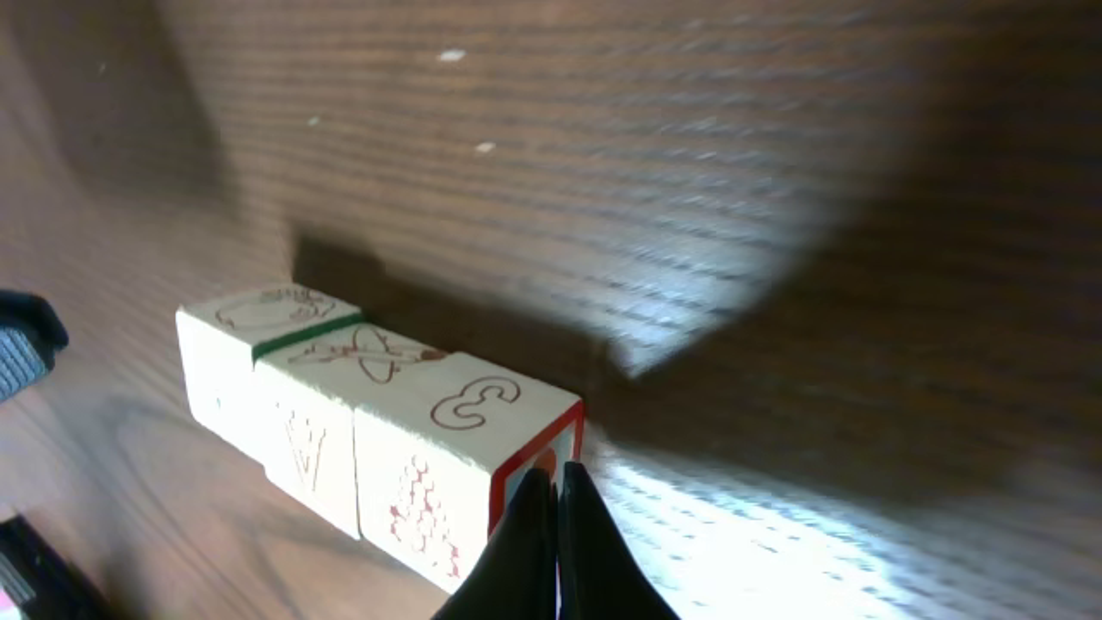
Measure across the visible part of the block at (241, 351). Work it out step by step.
Actual size ≈ 3.8 cm
Opposite edges: (195, 417), (290, 284)
Size in the image = √((290 - 195)² + (417 - 284)²) = 163 px
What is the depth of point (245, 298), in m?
0.133
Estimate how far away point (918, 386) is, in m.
0.075
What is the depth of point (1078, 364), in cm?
6.5
